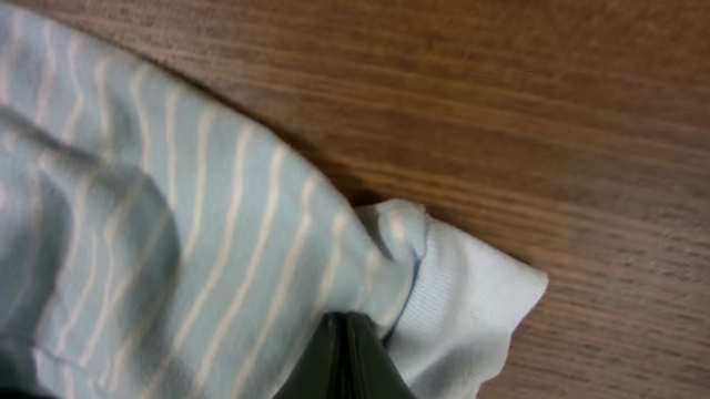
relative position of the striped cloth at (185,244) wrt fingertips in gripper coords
4.6 centimetres to the left, 1.8 centimetres up and 1.3 centimetres forward
